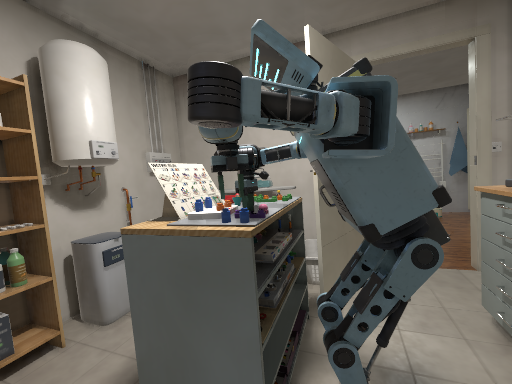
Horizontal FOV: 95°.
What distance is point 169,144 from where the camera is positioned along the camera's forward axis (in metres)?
3.01

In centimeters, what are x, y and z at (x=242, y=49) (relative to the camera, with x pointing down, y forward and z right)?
(-155.9, 256.7, -14.8)

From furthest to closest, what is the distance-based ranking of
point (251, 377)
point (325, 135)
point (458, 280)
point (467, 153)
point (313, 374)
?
point (467, 153) > point (458, 280) > point (313, 374) > point (251, 377) > point (325, 135)

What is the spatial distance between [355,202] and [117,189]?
2.32 m

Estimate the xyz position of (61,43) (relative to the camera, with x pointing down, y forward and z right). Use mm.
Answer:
(-1007, 1590, -1318)

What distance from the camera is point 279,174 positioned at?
8.923 ft

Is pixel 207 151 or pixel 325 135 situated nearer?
pixel 325 135

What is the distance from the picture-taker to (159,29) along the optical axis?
2.12 metres

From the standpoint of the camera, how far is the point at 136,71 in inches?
101.75

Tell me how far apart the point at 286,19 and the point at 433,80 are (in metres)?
3.38

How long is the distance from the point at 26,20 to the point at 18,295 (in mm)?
1947

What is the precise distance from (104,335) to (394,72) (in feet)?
15.17

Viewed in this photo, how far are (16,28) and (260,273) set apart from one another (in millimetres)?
2357

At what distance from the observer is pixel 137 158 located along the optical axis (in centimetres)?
254.3

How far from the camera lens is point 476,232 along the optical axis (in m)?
2.12

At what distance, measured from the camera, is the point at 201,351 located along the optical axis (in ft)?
2.82

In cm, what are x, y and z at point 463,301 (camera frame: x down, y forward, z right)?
(78.9, 169.0, 149.4)

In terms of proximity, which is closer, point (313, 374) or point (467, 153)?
point (313, 374)

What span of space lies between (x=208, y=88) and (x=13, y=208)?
1.99m

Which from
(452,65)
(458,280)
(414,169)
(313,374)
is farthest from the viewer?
(452,65)

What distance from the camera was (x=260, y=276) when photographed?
0.89 meters

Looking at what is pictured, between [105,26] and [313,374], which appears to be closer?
[313,374]

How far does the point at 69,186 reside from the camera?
74.01 inches
